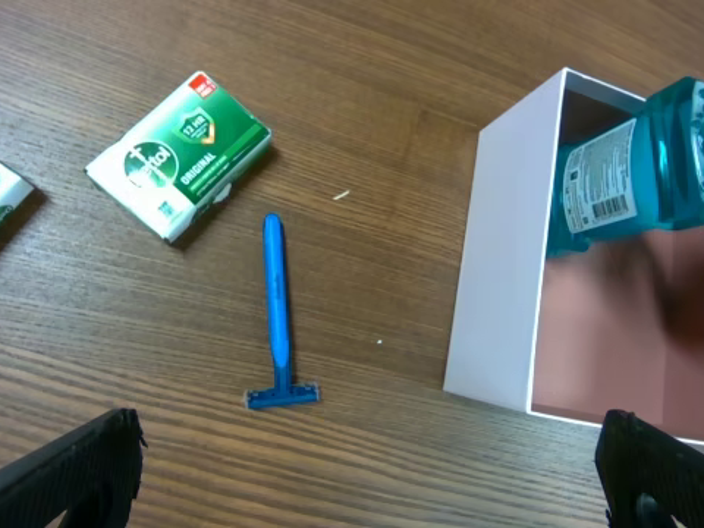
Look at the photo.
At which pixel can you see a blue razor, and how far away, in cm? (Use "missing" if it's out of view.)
(277, 317), 27.6 centimeters

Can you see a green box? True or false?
true

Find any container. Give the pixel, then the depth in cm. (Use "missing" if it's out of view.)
(497, 279), 27.9 centimeters

